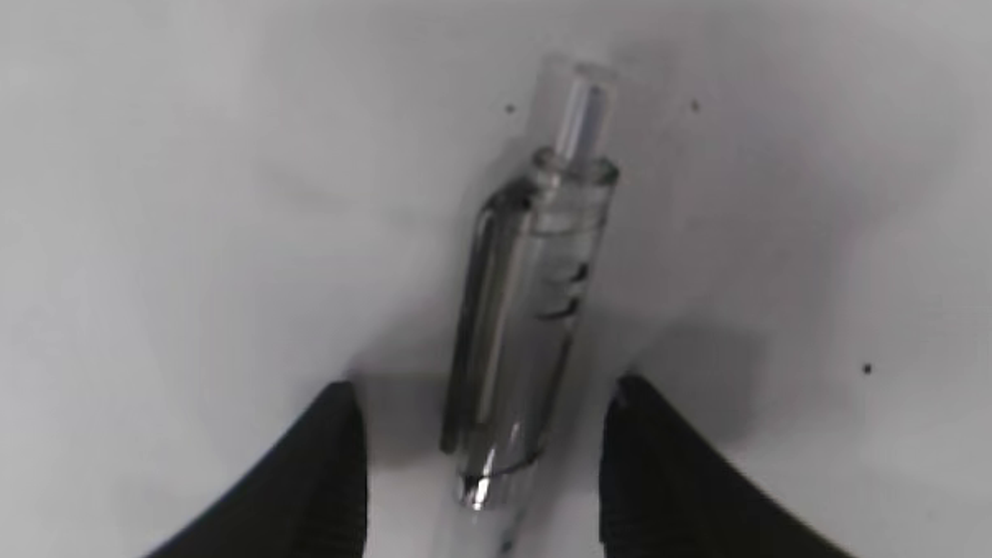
- claw alignment to the pen at 525,364: 6 mm right, 15 mm up
- depth at the pen at 525,364: 105 mm
